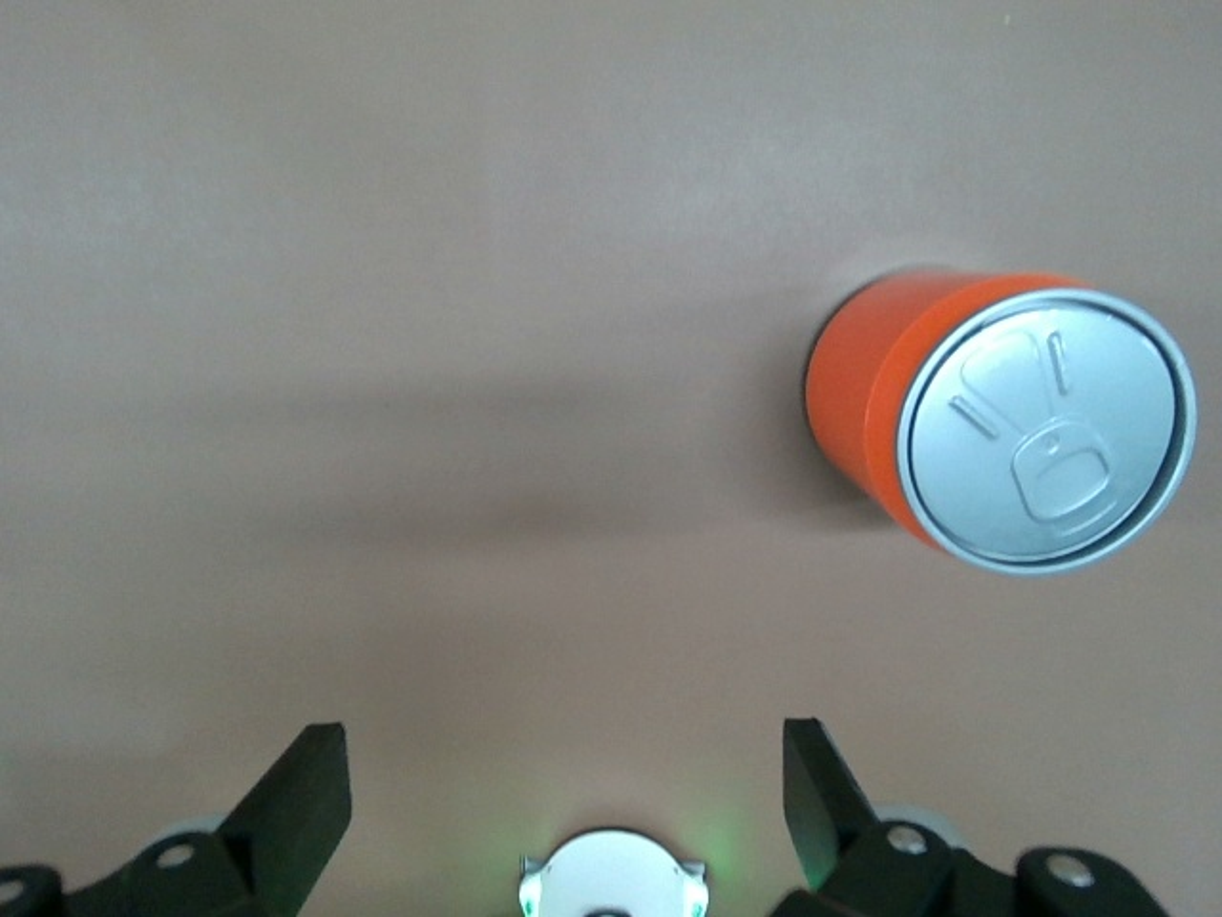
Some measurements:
<question>Is the orange can more than 10 cm in width?</question>
<answer>yes</answer>
<question>how long the orange can in real life</question>
<answer>24.6 cm</answer>
<question>What's the camera's distance to the orange can?</question>
<answer>41.0 cm</answer>
